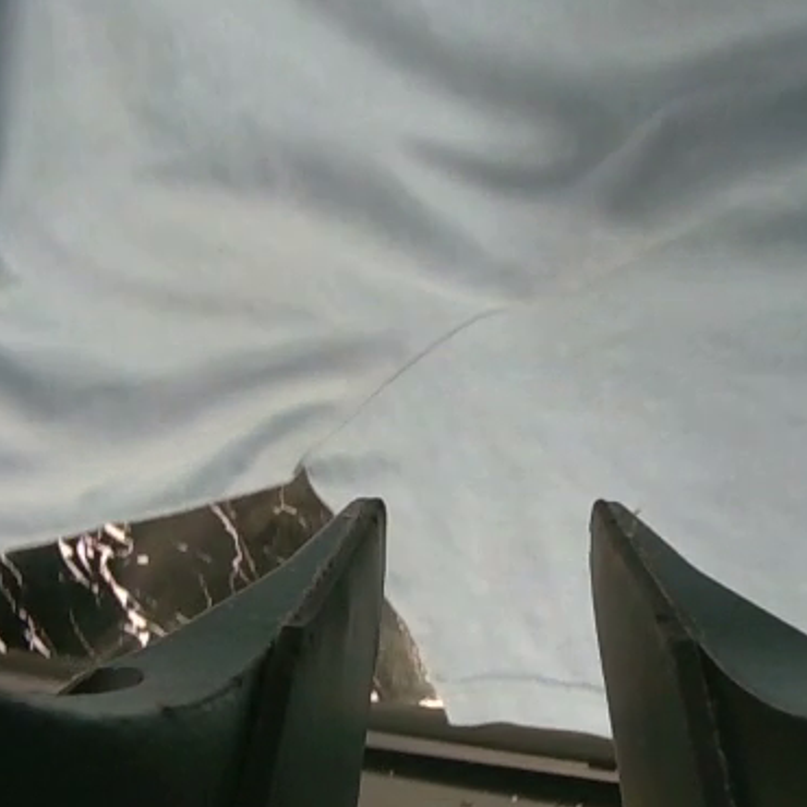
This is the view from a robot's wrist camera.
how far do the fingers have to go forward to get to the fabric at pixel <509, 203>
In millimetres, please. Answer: Approximately 105 millimetres
